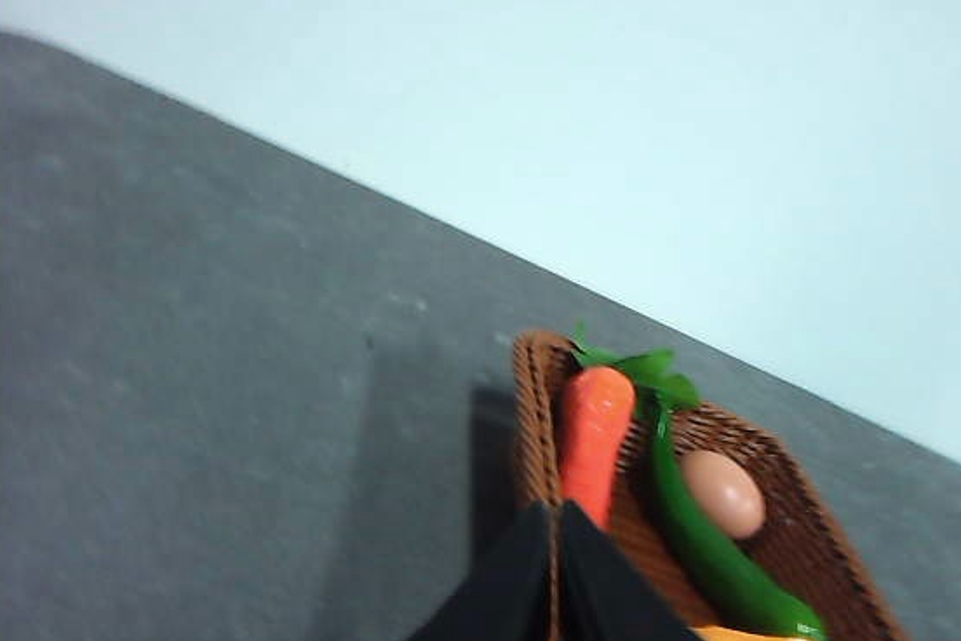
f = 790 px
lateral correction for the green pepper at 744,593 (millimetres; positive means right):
+91
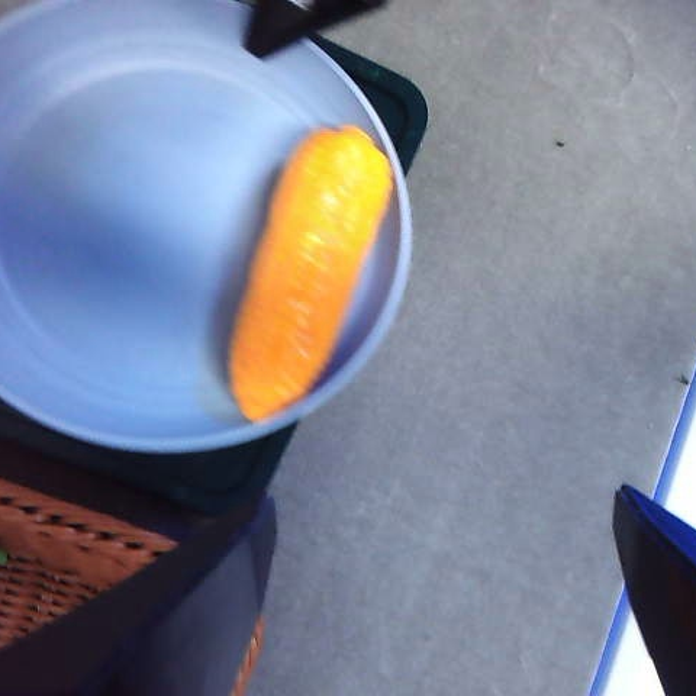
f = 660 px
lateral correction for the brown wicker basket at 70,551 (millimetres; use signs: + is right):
-168
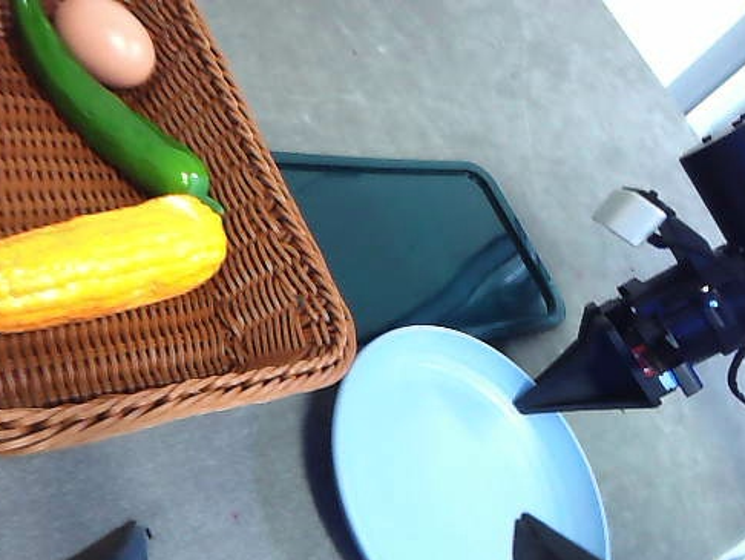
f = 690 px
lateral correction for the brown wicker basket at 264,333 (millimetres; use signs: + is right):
-37
